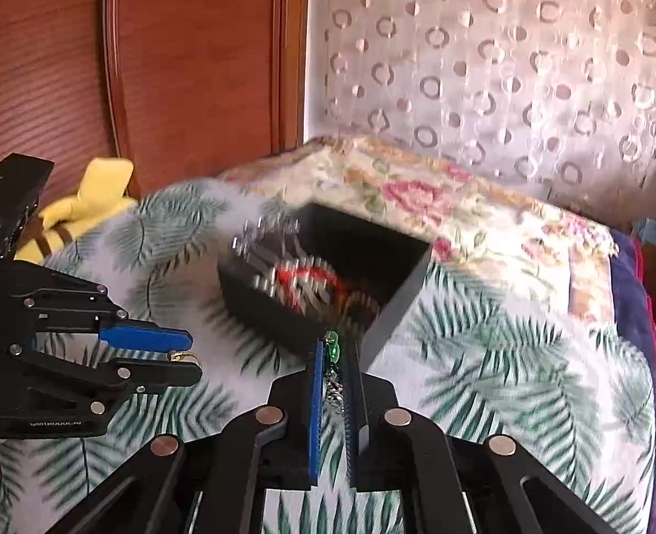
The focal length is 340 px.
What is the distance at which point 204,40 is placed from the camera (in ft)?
2.798

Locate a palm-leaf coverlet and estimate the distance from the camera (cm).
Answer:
(509, 352), 24.8 cm

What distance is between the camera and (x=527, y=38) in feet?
4.121

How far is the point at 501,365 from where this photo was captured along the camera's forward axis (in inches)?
9.40

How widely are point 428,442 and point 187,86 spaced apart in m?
1.135

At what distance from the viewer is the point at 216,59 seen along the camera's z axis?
933mm

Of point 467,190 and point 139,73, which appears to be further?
point 467,190

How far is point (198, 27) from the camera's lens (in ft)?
2.643

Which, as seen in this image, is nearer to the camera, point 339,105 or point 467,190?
point 467,190

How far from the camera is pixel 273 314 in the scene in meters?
0.228

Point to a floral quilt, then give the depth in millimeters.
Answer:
(449, 205), 1070 millimeters

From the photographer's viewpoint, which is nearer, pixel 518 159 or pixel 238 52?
pixel 238 52

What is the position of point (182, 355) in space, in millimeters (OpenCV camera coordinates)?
(-96, 58, 201)

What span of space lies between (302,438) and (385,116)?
2.193 metres

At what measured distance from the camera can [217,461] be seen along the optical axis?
6.0cm

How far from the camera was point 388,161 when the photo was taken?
1.300 m

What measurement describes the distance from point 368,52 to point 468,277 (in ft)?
6.556

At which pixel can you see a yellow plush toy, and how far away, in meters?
[89,200], 0.549 meters

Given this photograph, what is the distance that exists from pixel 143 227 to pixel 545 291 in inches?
34.05

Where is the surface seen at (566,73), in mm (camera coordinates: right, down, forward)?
(1278, -1037, 1236)

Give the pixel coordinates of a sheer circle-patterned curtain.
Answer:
(498, 58)

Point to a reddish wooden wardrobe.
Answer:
(61, 47)
